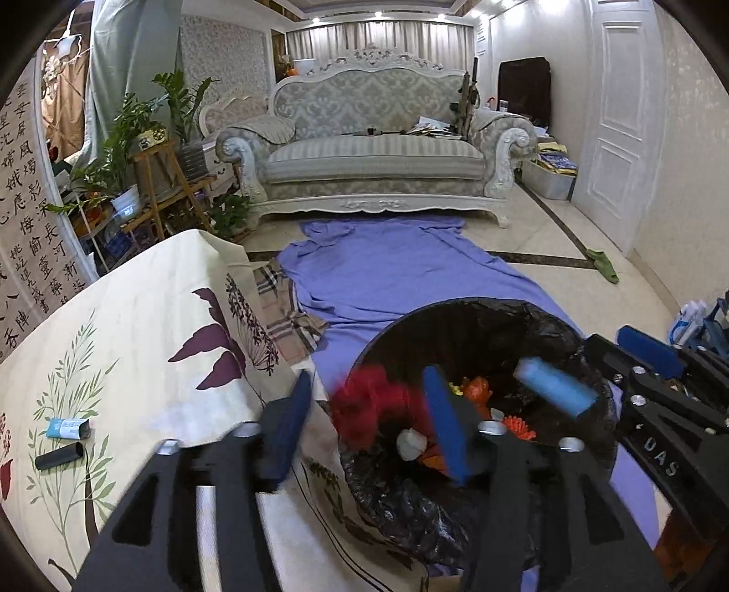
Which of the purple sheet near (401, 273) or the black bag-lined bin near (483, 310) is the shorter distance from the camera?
The black bag-lined bin.
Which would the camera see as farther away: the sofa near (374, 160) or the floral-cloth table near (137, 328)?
The sofa.
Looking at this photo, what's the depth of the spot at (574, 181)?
1.81 metres.
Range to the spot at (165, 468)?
0.05 metres.
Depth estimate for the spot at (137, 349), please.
0.18 metres.
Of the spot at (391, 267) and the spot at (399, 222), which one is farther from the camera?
The spot at (399, 222).
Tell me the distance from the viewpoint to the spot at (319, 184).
1.46 metres.
